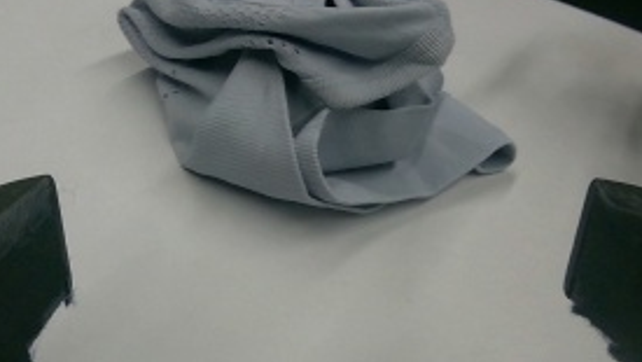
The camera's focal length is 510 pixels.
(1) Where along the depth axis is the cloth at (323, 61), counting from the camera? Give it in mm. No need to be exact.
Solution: Looks like 199 mm.
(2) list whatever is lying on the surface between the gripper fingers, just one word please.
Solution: fabric
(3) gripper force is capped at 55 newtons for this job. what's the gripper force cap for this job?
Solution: the gripper force is capped at 55 newtons.
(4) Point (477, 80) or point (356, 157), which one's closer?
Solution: It's point (356, 157).
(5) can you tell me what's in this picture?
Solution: a crumpled grey-blue piece of fabric lies on a pale flat surface, with two dark gripper fingers at the left and right edges.
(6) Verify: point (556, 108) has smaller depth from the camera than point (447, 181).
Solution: No
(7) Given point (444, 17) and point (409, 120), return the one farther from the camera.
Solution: That's point (409, 120).
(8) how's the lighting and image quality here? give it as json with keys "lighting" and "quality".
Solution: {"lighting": "dim and soft", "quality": "a bit grainy and low resolution"}
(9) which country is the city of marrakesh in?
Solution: marrakesh is in morocco.
